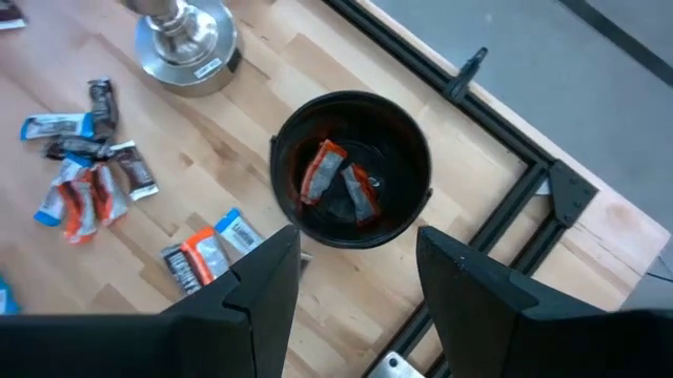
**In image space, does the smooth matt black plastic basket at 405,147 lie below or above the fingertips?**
above

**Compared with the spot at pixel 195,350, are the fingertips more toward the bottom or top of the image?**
top

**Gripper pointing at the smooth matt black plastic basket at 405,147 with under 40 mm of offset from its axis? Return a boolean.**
false

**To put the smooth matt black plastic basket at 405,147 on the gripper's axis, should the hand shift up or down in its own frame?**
down

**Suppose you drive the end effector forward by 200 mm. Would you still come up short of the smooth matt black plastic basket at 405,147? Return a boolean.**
true

